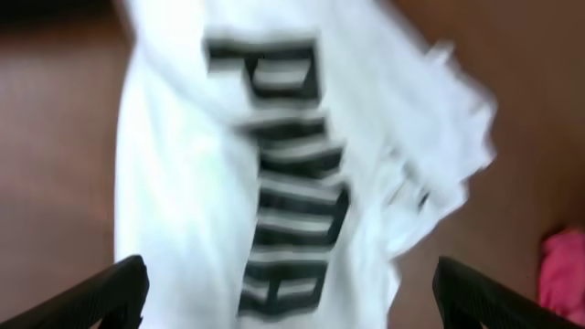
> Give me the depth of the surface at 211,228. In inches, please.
9.1 inches
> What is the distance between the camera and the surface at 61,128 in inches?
7.3 inches
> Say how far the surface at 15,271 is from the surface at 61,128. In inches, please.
3.6 inches
